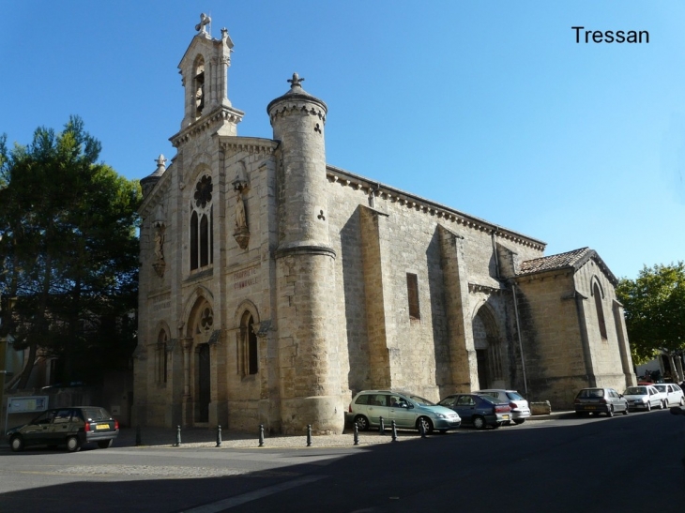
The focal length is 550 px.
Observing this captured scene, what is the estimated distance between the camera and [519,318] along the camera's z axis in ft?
102

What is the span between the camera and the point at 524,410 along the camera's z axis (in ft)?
71.4

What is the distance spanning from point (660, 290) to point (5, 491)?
148ft

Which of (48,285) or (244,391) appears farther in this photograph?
(48,285)

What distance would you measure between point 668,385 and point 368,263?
18.8 m

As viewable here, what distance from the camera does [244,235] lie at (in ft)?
70.7

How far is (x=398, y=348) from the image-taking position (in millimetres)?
22562

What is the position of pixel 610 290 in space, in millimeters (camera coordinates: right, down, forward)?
(16745, 2112, 34594)

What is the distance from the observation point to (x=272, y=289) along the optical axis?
65.4 ft

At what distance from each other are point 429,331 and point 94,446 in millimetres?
14520

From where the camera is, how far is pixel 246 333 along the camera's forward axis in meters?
21.3

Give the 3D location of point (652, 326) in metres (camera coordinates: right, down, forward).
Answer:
(23.20, 5.27, 41.41)

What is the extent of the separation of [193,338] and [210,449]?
9054mm

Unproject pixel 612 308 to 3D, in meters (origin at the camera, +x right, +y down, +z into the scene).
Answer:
(16.74, 3.20, 34.34)

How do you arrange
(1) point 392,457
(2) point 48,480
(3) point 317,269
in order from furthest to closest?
(3) point 317,269
(1) point 392,457
(2) point 48,480

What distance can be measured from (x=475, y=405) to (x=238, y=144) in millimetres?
13903

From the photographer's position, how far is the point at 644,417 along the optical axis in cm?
2230

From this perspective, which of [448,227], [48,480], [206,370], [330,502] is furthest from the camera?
[448,227]

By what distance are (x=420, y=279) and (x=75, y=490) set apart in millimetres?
18784

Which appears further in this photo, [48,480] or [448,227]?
[448,227]

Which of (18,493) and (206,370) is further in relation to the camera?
(206,370)

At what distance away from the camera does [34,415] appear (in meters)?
22.4

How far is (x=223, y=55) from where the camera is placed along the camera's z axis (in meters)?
24.8
